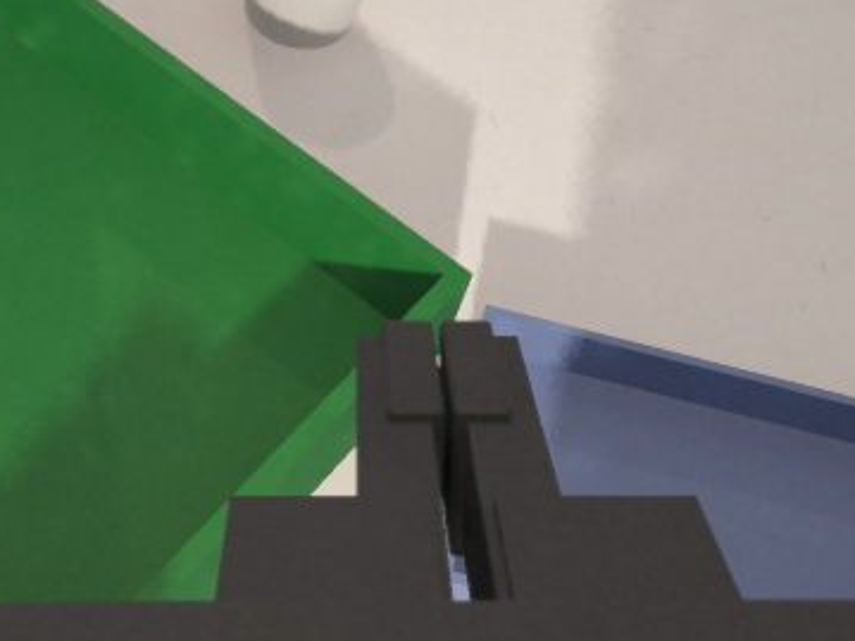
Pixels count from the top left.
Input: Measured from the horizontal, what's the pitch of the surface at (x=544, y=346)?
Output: 90 degrees
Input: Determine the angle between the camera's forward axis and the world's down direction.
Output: 33 degrees
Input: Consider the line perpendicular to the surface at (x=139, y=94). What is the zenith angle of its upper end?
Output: 90 degrees
